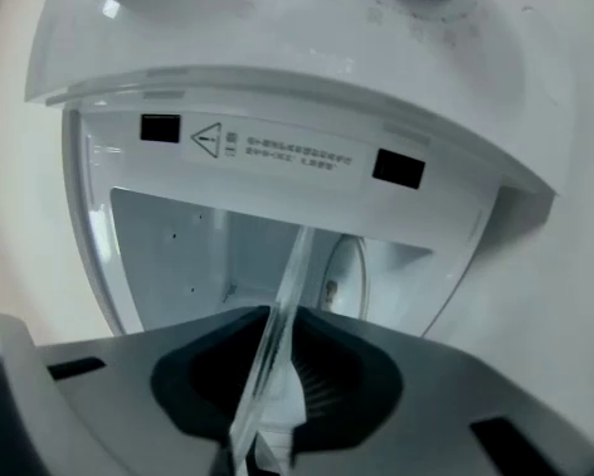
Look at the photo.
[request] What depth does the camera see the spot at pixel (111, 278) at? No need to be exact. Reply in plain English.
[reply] Looks like 9 centimetres.
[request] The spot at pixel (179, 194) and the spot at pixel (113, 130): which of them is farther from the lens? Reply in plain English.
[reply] The spot at pixel (179, 194), it's more distant.
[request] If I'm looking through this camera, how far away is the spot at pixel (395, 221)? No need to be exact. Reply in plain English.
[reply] 7 centimetres or so.
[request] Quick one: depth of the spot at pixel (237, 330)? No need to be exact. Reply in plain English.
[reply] Maybe 8 centimetres.
